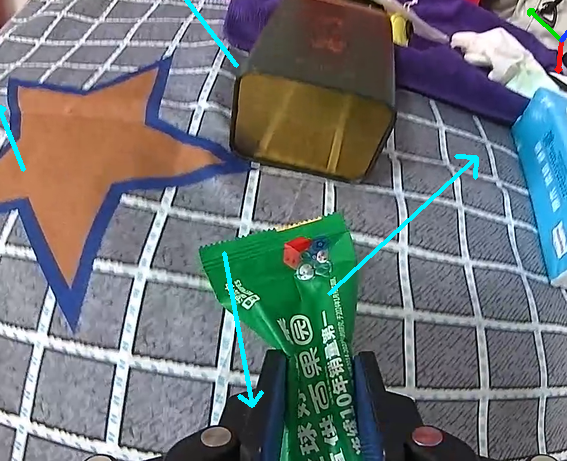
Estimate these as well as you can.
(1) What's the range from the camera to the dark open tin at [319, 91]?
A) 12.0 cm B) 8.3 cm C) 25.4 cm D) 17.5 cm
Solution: D
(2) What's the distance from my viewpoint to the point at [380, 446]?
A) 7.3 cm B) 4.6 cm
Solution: A
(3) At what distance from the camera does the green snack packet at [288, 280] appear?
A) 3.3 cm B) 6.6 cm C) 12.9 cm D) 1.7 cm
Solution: C
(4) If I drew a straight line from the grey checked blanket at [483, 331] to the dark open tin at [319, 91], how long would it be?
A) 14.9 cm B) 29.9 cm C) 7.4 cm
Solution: A
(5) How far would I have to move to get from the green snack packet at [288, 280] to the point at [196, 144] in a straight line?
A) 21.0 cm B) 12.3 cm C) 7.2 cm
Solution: B
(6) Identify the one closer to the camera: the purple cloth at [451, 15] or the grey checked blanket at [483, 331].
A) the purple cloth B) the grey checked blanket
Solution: B
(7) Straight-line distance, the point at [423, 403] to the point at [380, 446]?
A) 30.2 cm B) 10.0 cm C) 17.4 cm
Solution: B
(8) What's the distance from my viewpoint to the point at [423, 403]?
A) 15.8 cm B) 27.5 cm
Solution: A
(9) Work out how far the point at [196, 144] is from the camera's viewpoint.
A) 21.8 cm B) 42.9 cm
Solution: A
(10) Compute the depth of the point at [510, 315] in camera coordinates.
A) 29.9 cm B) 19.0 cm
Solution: B
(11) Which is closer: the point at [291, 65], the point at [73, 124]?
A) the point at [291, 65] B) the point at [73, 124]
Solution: A
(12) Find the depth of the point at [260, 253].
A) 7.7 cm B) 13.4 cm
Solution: B
